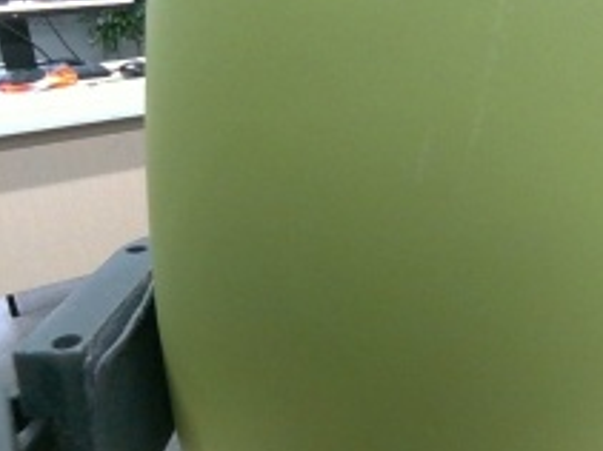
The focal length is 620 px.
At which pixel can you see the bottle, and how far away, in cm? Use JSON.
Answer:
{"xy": [447, 206], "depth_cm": 4.8}

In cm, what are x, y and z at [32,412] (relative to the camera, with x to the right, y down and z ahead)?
(-2.9, 2.0, 7.1)

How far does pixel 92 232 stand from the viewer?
148.0 centimetres

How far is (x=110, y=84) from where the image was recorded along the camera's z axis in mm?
1458

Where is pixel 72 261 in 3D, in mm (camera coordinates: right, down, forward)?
(-518, 82, 1483)

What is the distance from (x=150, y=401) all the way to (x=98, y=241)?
1479 millimetres

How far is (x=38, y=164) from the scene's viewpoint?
4.501 ft

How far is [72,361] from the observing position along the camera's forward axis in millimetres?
68

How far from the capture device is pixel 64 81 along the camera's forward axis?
145.3cm

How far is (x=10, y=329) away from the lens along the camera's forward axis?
197.6 centimetres

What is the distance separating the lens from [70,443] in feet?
0.232

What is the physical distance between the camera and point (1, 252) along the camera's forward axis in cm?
140.9
